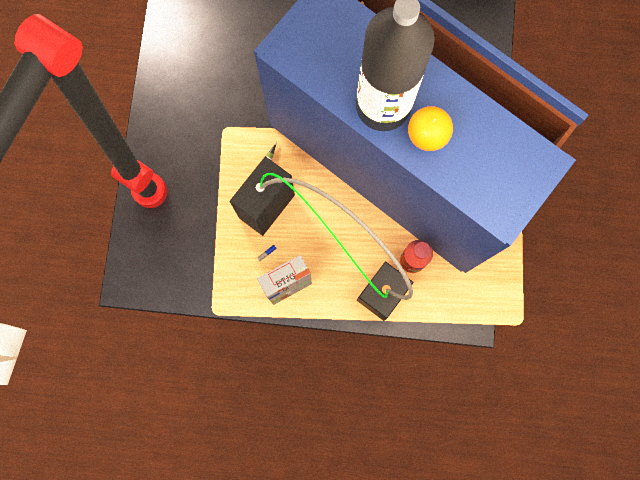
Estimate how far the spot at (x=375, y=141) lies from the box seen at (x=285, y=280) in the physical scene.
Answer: ~0.30 m.
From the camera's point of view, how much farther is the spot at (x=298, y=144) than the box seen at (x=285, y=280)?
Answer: ~0.21 m.
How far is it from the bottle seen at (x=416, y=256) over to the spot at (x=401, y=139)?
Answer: ~0.27 m.
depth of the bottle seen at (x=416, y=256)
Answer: ~1.29 m.
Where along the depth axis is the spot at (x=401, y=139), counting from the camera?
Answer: ~1.10 m.
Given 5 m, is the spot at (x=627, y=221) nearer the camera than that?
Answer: Yes.
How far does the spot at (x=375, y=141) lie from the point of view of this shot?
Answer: ~1.10 m.
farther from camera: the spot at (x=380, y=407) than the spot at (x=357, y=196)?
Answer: Yes.
